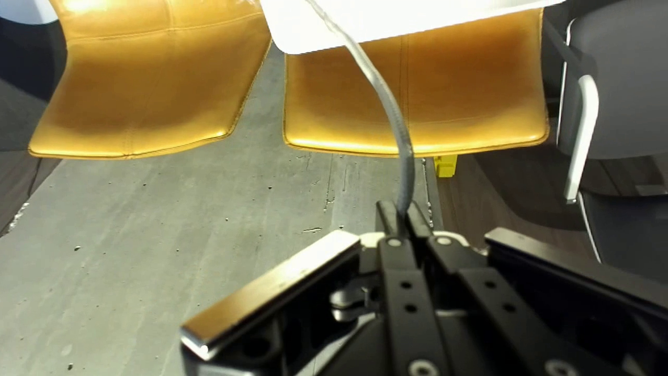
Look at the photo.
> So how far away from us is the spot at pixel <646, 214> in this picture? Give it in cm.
roughly 103.3 cm
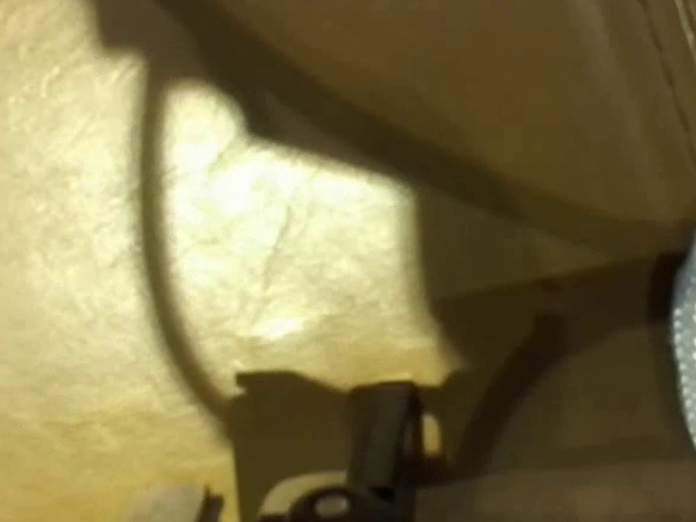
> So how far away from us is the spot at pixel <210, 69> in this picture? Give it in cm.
roughly 14.3 cm
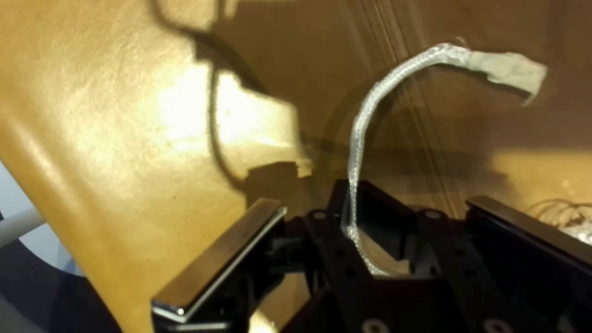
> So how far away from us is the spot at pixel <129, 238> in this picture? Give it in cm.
roughly 19.7 cm
